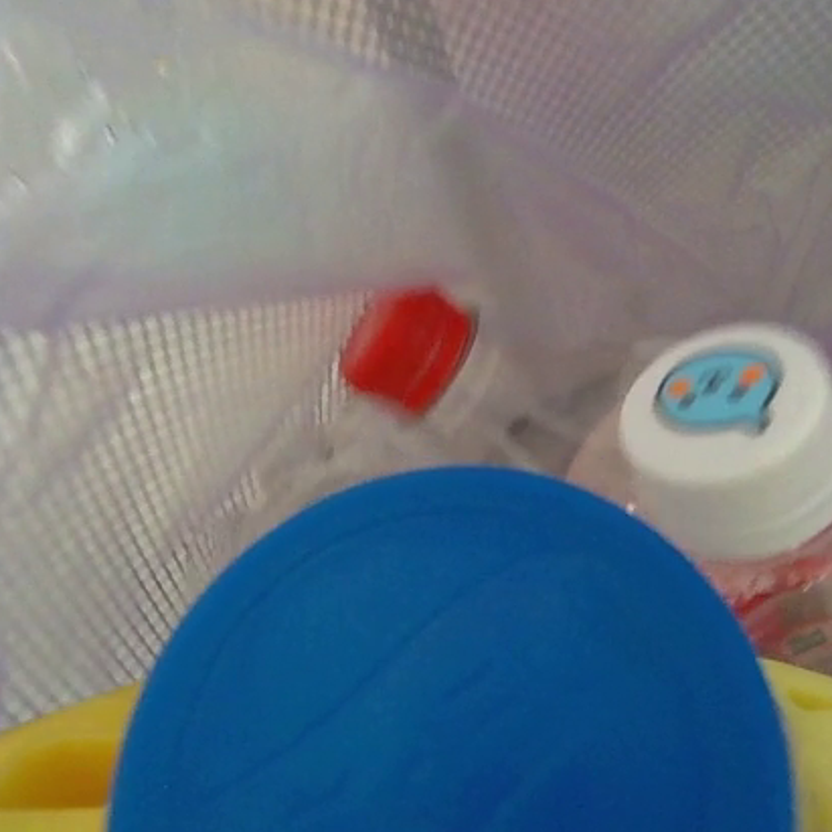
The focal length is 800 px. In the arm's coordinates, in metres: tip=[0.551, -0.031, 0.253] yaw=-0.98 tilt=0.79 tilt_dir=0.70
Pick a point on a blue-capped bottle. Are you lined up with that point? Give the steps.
Blue-capped bottle: pixel (450, 689)
Where the gripper would land, going straight down: (499, 697)
Error right in the image ≈ 0.000 m
Error up in the image ≈ 0.001 m
Image right, in the arm's axes = (cos(yaw), sin(yaw)) = (cos(-0.98), sin(-0.98)) = (0.557, -0.830)
Image up, in the arm's axes = (-sin(yaw), cos(yaw)) = (0.830, 0.557)
Move = error right × image right + error up × image up = 0.000 × (0.557, -0.830) + 0.001 × (0.830, 0.557) = (0.001, 0.001) m
Goal = tip + move = (0.551, -0.031) + (0.001, 0.001) = (0.552, -0.030) m
Length of the move = √(0.001² + 0.001²) = 0.001 m
Lined up (within 0.02 m)? 0.001 < 0.02, so yes
